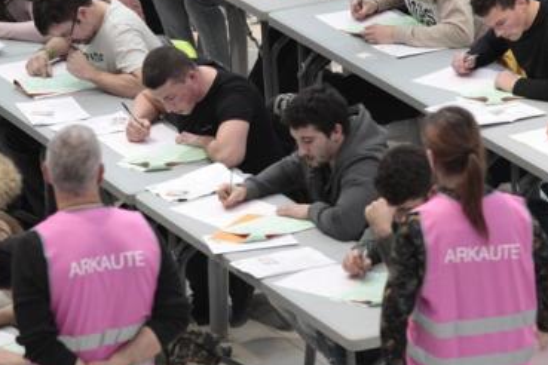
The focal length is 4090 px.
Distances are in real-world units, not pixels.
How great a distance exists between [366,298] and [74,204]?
7.26ft

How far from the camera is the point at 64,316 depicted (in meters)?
10.1

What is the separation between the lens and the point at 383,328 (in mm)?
10211

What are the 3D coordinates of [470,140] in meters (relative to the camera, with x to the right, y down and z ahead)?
(0.48, -0.10, 10.06)

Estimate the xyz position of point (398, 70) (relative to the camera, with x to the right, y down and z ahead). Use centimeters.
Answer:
(46, -42, 1525)

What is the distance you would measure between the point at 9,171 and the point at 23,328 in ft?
12.3

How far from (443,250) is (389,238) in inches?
76.7

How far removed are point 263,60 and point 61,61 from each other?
1.23 metres

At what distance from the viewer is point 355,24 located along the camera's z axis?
1610 centimetres

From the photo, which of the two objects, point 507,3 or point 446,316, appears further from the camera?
point 507,3

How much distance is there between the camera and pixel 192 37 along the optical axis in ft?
62.4

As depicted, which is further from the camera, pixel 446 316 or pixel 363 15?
pixel 363 15

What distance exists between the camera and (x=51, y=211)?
15.0 m

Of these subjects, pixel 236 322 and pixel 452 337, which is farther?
pixel 236 322

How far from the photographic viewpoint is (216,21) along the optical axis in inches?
713

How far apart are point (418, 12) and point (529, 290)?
575 centimetres

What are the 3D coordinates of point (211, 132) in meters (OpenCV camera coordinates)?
(-0.22, -0.18, 14.45)

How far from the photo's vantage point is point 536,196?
14329 millimetres

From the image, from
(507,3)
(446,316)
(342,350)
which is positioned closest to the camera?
(446,316)

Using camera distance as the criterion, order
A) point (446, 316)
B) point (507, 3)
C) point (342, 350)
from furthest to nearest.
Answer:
point (507, 3)
point (342, 350)
point (446, 316)

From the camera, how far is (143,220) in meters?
10.3

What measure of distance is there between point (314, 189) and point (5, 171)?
106cm

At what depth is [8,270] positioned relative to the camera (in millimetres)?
11334
